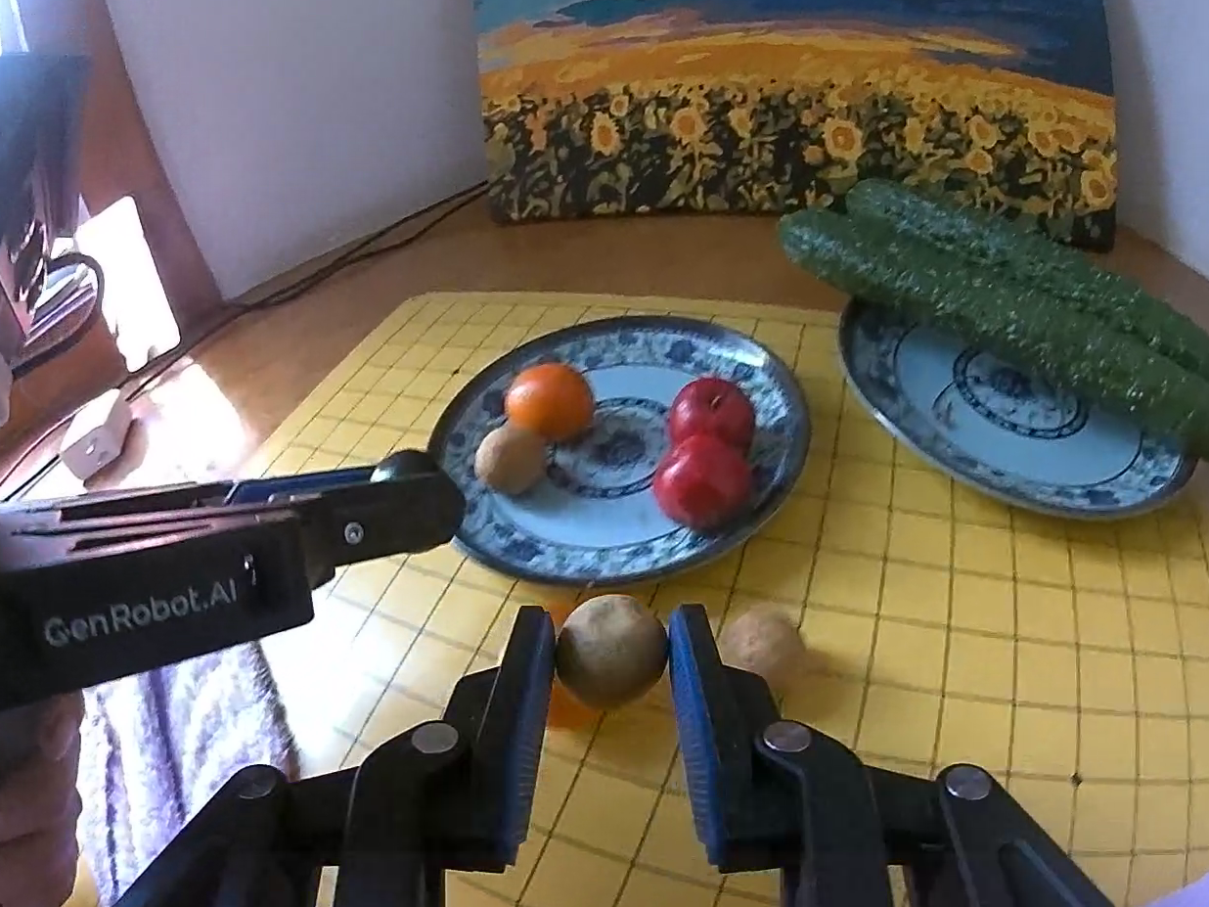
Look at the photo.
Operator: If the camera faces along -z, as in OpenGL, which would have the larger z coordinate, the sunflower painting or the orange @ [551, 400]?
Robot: The orange.
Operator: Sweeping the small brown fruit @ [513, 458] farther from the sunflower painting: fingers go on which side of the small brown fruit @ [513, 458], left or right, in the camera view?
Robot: Right.
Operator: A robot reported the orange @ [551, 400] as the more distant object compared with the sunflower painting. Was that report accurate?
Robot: No.
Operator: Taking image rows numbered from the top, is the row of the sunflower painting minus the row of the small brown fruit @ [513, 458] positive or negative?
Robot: Negative.
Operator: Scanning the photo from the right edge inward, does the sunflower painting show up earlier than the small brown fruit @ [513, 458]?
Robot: Yes.
